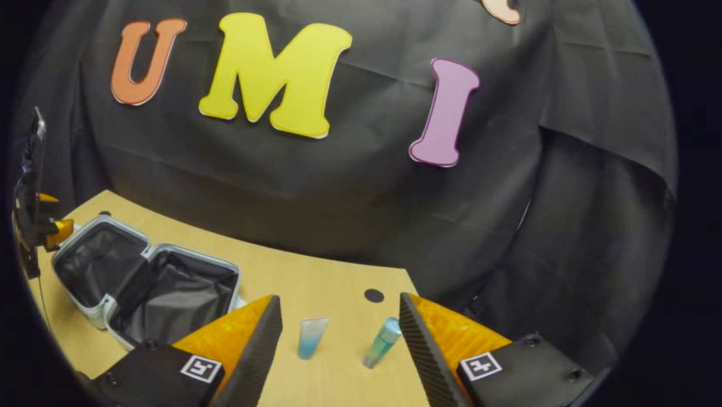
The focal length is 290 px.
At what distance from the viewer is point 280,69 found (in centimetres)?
65.7

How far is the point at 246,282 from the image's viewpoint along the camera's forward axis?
66.3 centimetres

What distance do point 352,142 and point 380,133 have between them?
3.16 inches

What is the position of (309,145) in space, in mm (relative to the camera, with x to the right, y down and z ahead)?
(-134, -175, 741)

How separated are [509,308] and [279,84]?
119.1cm

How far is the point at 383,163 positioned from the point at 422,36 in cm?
43.1

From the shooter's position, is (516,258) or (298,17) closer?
(298,17)

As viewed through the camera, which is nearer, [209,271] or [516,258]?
[209,271]

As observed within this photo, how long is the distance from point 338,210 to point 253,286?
341 mm

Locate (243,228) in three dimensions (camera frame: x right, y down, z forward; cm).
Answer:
(-35.3, 8.9, 82.3)

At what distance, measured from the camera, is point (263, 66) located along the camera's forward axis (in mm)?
646

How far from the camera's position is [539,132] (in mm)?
878

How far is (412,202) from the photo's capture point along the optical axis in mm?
864

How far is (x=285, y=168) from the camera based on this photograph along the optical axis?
0.753 metres

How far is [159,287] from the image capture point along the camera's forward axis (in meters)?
0.497

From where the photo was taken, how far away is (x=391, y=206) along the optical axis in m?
0.857

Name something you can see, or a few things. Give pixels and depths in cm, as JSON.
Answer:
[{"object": "blue tube", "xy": [312, 337], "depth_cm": 44.8}, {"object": "suitcase", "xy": [148, 284], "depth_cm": 47.6}]
